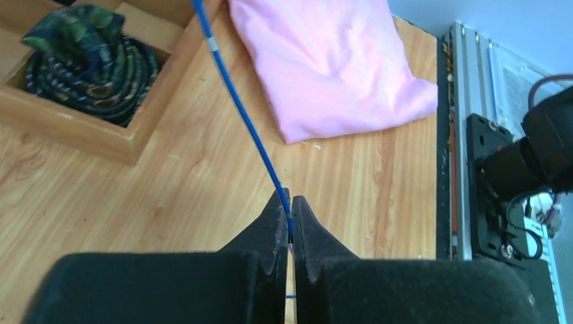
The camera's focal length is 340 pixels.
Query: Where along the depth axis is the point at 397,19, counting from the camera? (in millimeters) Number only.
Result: 509
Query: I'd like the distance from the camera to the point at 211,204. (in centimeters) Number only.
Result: 28.4
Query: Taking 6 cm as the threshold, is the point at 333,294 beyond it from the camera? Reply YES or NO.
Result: NO.
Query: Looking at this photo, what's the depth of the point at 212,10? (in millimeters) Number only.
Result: 355
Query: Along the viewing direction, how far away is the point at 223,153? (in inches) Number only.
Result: 12.1
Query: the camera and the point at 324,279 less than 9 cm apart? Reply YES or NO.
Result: YES.
